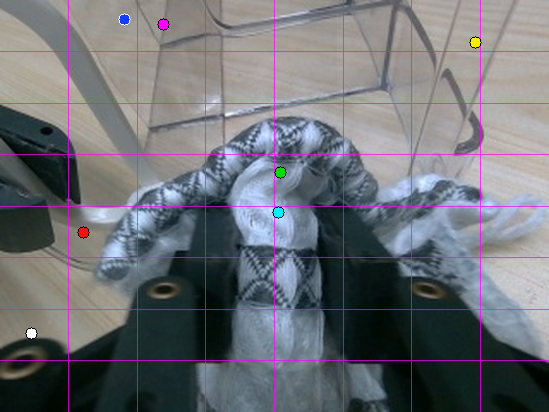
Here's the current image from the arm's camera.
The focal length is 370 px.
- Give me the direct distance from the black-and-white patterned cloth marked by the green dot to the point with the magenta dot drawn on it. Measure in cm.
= 22.5
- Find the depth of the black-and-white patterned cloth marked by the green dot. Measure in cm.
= 8.1
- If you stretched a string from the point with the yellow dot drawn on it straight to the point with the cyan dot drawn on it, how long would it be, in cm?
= 16.9
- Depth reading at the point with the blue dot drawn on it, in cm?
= 26.9
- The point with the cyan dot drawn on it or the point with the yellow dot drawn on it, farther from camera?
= point with the yellow dot drawn on it
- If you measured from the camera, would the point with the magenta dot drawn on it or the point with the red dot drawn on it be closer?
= point with the red dot drawn on it
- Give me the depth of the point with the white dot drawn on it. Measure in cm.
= 13.8
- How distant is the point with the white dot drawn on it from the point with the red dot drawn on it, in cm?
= 4.6
